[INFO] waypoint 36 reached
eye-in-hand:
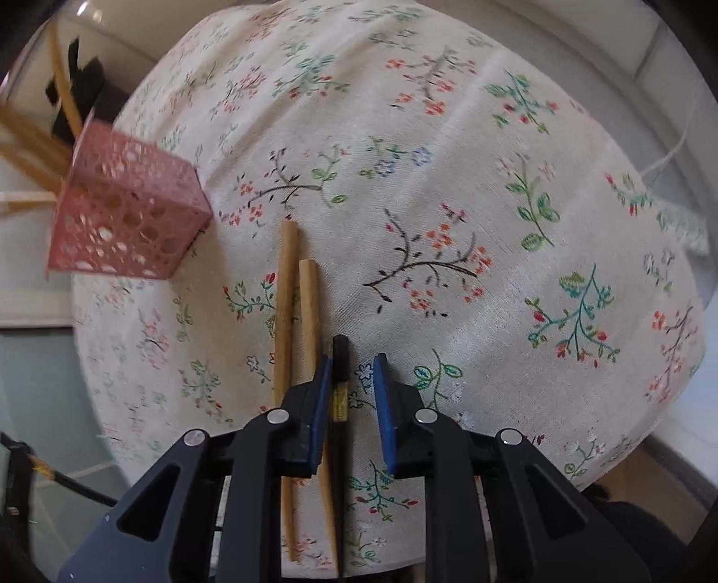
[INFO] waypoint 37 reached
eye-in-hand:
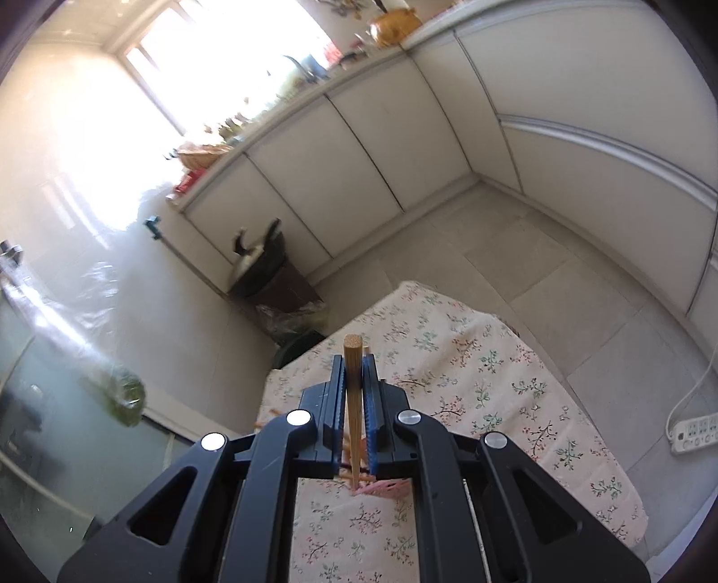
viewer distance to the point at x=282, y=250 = 1016mm
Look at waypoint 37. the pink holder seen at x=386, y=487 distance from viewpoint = 283mm
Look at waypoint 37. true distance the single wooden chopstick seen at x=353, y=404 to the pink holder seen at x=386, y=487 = 253mm
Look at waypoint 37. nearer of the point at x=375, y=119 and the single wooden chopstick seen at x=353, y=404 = the single wooden chopstick seen at x=353, y=404
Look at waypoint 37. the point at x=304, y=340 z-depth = 1002mm
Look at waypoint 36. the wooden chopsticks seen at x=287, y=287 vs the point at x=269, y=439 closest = the point at x=269, y=439
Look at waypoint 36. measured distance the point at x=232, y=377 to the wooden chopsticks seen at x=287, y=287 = 68mm
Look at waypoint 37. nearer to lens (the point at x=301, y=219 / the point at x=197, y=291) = the point at x=197, y=291
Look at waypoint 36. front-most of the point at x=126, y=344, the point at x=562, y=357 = the point at x=562, y=357
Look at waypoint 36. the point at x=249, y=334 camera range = 144mm
